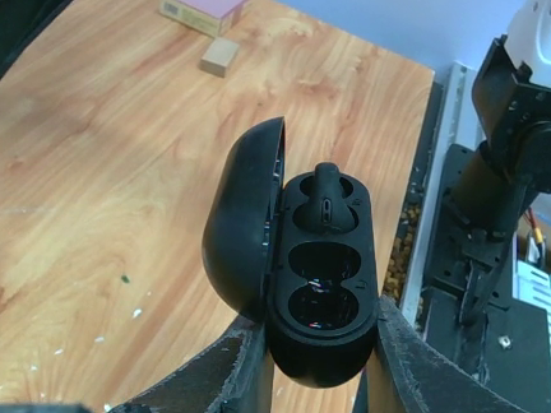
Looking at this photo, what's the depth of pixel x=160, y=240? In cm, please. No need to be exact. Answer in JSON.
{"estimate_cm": 37}
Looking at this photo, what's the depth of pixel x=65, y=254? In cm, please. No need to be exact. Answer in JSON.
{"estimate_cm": 34}
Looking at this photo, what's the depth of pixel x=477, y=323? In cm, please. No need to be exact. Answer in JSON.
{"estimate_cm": 38}
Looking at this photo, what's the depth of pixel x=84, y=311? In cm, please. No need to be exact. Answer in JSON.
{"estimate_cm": 32}
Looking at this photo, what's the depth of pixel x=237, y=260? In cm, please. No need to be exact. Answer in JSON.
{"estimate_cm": 11}
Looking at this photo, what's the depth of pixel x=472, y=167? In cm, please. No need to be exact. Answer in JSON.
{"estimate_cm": 44}
